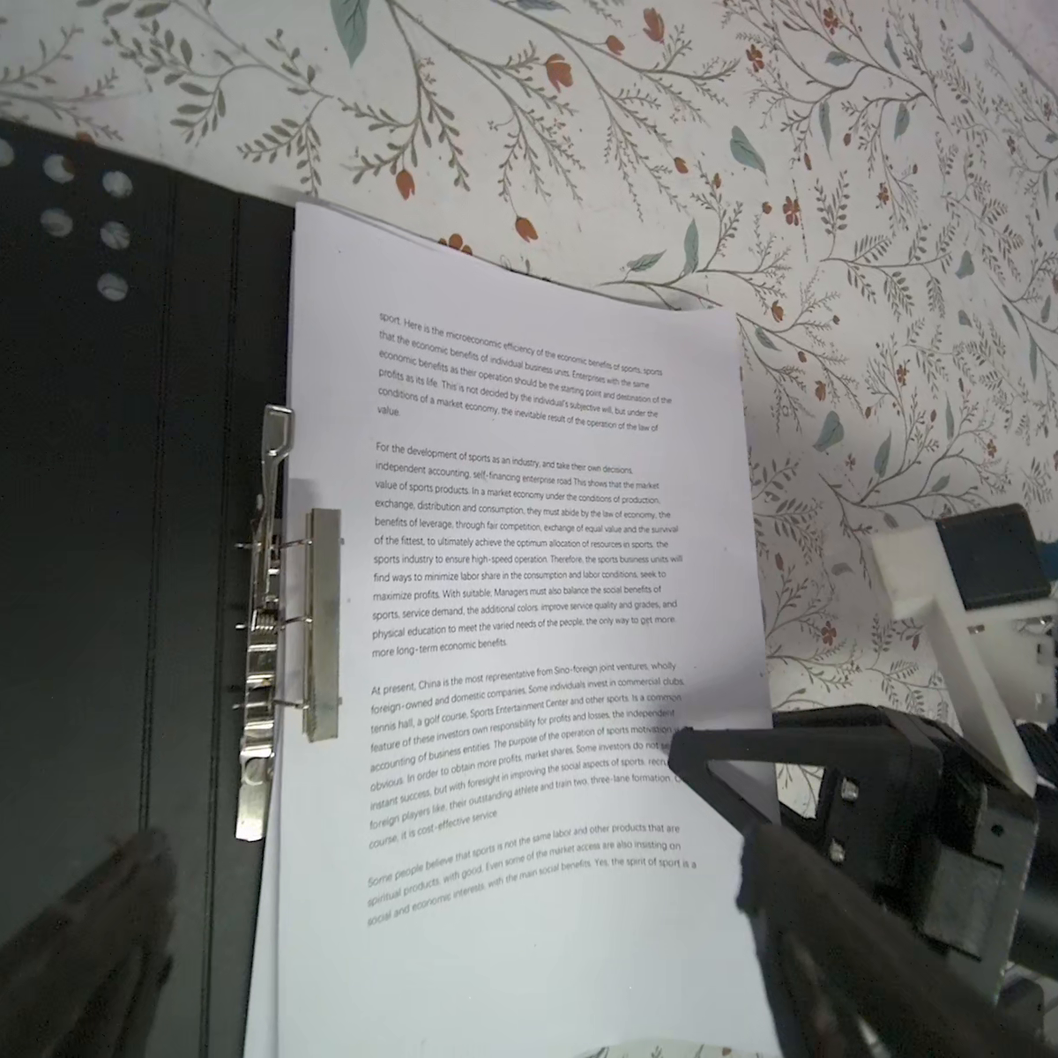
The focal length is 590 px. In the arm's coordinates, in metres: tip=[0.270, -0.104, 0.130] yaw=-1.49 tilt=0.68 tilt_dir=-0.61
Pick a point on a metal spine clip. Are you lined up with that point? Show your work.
Metal spine clip: pixel (278, 623)
Going straight down, the gripper lands at: (312, 713)
Offset right in the picture ≈ -0.008 m
Offset up in the picture ≈ 0.026 m
Picture right, in the arm's axes = (cos(yaw), sin(yaw)) = (cos(-1.49), sin(-1.49)) = (0.081, -0.997)
Picture up, in the arm's axes = (-sin(yaw), cos(yaw)) = (0.997, 0.081)
Move = offset right · picture right + offset up · picture up = -0.008 · (0.081, -0.997) + 0.026 · (0.997, 0.081) = (0.025, 0.010) m
Goal = tip + move = (0.270, -0.104) + (0.025, 0.010) = (0.295, -0.094) m
Distance to move = √(0.025² + 0.010²) = 0.027 m
Lined up (within 0.02 m)? 0.027 ≥ 0.02, so no
